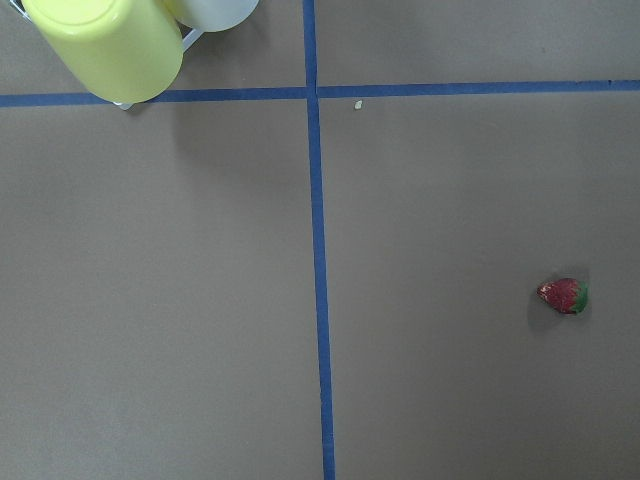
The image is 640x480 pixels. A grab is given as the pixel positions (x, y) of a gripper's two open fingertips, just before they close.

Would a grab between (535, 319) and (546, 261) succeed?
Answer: No

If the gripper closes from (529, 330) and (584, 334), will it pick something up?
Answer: No

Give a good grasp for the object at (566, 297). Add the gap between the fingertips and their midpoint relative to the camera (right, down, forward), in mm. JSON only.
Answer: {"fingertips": [[553, 323], [565, 265]], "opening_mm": 51, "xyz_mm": [207, 45, 402]}

